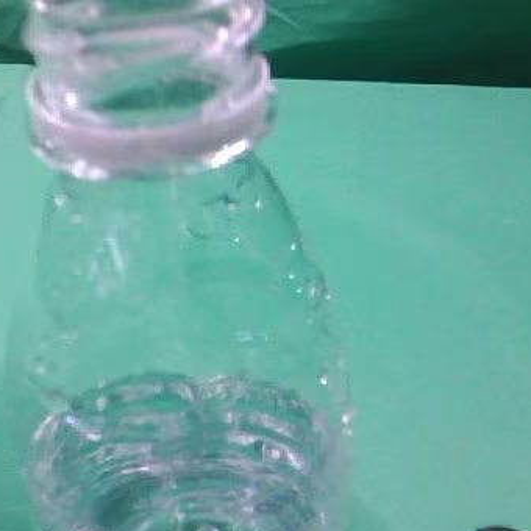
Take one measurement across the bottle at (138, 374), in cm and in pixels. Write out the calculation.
Actual span ≈ 13.0 cm
Edges: (10, 374), (345, 374)
Span in the image = 345 − 10 = 335 px
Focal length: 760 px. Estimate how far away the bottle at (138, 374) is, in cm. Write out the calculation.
Depth = focal length × actual span / span in the image = 760 × 13.0 / 335 = 29.5 cm
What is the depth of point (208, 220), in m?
0.37
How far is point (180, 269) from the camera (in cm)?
34.4
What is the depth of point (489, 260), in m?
0.33
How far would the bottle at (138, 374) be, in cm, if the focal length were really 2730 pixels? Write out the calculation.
Depth = focal length × actual span / span in the image = 2730 × 13.0 / 335 = 105.9 cm
